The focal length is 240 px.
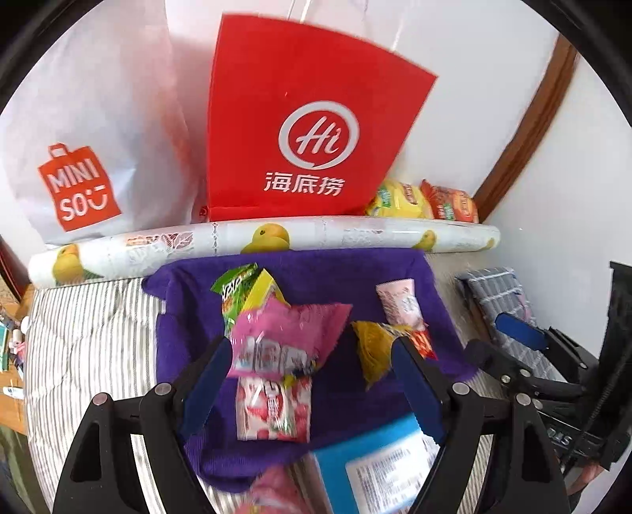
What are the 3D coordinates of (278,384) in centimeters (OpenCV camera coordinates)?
(-2.9, 9.6, 19.5)

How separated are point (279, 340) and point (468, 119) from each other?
54.7 cm

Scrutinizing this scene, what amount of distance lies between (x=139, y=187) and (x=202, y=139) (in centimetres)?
13.1

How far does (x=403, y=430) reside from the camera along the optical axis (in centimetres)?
16.7

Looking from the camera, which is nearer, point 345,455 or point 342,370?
point 345,455

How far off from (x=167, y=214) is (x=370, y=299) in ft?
0.889

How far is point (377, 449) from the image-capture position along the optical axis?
6.05 inches

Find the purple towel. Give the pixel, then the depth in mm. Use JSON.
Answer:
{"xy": [348, 277], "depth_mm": 314}

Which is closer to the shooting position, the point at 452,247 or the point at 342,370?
the point at 342,370

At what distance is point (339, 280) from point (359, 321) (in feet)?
0.221

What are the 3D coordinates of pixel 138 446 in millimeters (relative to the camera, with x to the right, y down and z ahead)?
(-166, 165, 142)

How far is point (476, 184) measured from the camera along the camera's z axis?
537 mm

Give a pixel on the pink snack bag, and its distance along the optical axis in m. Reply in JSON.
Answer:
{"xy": [284, 336], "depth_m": 0.187}

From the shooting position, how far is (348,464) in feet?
0.469

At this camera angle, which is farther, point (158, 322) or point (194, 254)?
point (194, 254)

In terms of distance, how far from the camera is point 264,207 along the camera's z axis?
11.38 inches

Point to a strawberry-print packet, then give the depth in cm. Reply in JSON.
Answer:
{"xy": [273, 407], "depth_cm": 19.0}

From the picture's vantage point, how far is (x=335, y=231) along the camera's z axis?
283 millimetres

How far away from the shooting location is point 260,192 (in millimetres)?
268

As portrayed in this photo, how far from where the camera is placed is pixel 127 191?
0.171 meters
